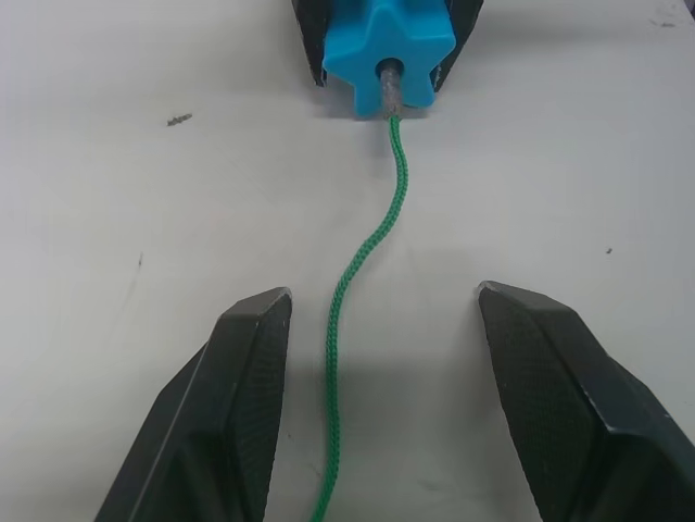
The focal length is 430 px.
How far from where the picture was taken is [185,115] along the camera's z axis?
123 millimetres

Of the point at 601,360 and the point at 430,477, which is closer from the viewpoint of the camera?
the point at 601,360

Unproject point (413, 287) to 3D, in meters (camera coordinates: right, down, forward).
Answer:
(0.016, 0.007, 0.102)

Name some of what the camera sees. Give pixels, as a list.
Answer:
- lace [365, 256]

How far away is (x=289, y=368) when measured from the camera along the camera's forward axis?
97 millimetres

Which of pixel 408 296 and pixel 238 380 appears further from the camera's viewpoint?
pixel 408 296

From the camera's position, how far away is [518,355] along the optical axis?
3.06 inches

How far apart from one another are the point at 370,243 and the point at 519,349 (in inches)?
1.68

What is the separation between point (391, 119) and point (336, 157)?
0.018m

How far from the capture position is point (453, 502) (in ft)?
0.285

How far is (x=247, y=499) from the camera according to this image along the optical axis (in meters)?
0.066

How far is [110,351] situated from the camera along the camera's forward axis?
3.96 inches

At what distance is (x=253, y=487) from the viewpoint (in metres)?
0.066

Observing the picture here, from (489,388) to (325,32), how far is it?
9.3 centimetres

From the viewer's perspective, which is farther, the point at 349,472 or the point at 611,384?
the point at 349,472

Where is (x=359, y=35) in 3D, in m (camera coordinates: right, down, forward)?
(0.003, -0.052, 0.098)

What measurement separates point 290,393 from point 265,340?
0.084ft

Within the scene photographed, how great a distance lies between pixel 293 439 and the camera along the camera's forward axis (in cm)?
9.2
